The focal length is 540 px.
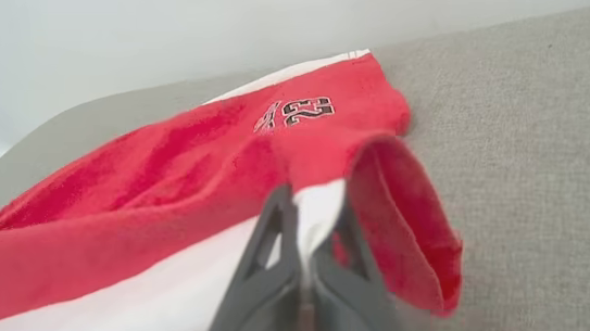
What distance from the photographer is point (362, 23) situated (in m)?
0.558

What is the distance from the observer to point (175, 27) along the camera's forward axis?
67.3 cm

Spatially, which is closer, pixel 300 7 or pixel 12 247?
pixel 12 247

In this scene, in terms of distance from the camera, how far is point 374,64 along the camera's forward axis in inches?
13.07

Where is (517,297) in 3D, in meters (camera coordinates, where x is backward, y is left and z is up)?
(-0.185, -0.078, -0.046)

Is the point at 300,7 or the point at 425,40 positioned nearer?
the point at 425,40

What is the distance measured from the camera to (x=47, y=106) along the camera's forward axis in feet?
3.048

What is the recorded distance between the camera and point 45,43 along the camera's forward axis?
0.808 m

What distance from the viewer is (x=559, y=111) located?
23.9 cm

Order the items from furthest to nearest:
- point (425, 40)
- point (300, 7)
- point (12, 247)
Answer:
point (300, 7), point (425, 40), point (12, 247)

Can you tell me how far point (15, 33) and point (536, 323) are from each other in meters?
0.854

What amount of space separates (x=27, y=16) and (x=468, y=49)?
69.4 centimetres

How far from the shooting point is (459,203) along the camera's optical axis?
8.77 inches

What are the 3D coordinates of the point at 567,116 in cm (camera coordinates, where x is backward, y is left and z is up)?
(-23.5, -12.3, 2.2)

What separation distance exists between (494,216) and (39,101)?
894 millimetres

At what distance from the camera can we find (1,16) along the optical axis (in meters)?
0.807

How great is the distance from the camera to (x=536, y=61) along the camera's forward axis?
276mm

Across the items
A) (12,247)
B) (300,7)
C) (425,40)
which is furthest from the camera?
(300,7)

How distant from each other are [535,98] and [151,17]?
54.3 cm

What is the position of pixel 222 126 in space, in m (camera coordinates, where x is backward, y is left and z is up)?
(-0.354, 0.048, 0.026)

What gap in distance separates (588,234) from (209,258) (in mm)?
136

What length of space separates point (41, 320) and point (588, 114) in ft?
0.750
